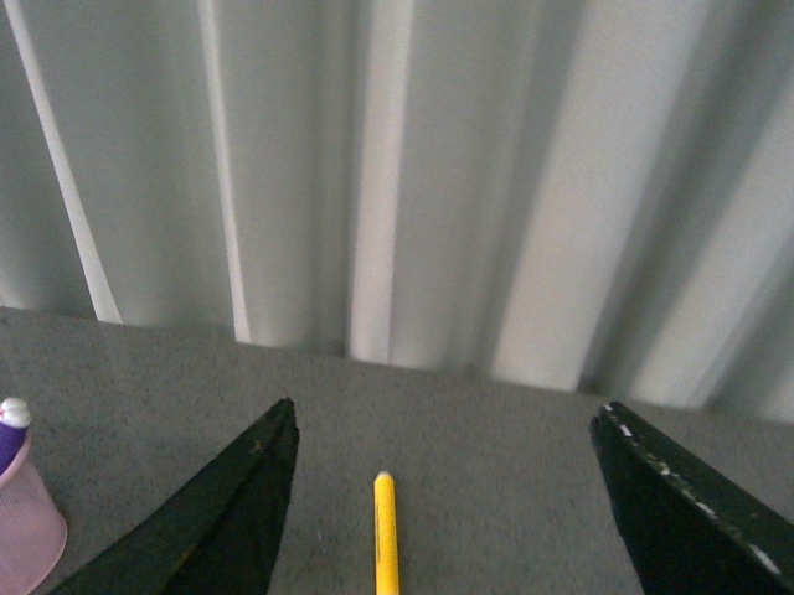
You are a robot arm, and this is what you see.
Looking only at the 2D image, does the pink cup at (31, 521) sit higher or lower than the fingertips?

lower

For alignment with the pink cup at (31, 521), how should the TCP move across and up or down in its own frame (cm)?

left by 22.6 centimetres, then down by 18.8 centimetres

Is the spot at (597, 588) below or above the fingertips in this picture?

below

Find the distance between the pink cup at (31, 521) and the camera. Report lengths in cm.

29.1 centimetres

